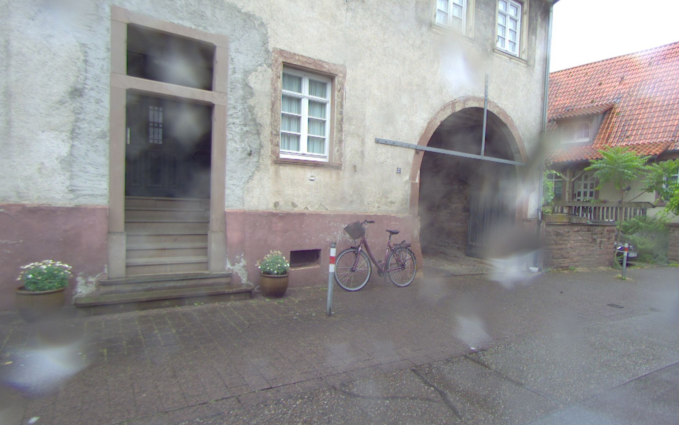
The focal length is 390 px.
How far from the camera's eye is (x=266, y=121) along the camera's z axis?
6116 millimetres

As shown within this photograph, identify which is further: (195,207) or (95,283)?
(195,207)

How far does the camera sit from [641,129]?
17012 millimetres

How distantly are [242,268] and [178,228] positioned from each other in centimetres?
143

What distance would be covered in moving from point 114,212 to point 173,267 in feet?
3.61

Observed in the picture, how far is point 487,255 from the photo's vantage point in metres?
10.6

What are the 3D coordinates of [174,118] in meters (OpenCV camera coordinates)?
(-3.02, -1.65, 7.14)

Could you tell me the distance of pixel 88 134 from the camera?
488cm

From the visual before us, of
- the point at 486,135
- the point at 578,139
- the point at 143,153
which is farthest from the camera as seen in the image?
the point at 578,139

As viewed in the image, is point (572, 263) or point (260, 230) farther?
point (572, 263)

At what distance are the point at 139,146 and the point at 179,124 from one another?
0.78 meters

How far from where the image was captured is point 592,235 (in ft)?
36.4

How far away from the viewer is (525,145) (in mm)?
9840

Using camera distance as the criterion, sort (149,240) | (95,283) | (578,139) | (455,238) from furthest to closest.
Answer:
(578,139) → (455,238) → (149,240) → (95,283)

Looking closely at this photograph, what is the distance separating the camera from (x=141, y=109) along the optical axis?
6889 mm

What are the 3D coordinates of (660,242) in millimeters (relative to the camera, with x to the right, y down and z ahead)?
(11528, 1037, 13626)

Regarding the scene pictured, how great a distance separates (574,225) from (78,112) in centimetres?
1158

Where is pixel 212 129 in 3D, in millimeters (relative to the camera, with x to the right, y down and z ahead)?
(-1864, -1168, 5702)

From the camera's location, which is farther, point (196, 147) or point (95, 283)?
point (196, 147)

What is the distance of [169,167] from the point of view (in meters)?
7.12

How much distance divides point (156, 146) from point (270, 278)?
332cm

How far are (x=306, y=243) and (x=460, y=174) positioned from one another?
22.1 ft

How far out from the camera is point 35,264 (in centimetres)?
450
